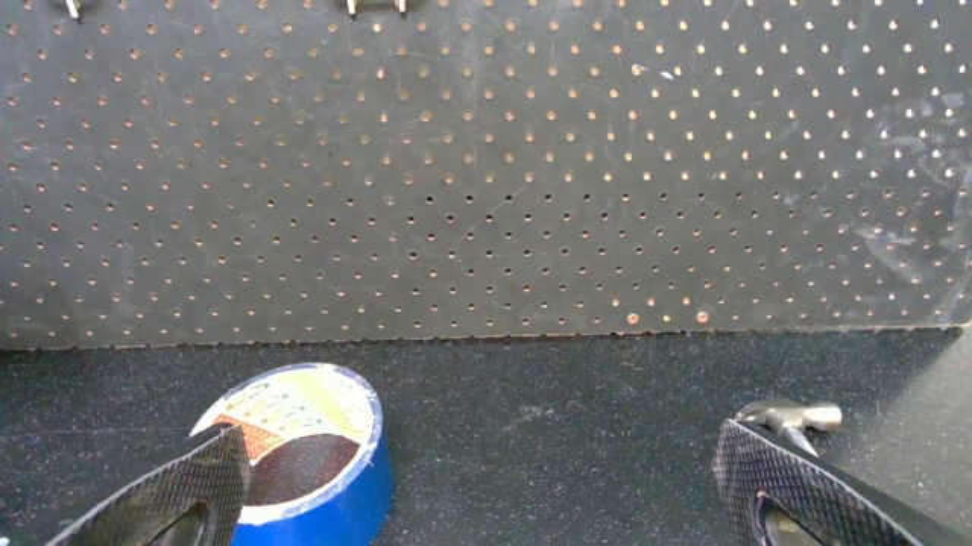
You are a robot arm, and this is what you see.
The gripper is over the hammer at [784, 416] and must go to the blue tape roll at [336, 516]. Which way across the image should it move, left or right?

left

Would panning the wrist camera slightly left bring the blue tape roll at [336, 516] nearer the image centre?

yes

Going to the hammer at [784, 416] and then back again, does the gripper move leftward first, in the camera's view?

no

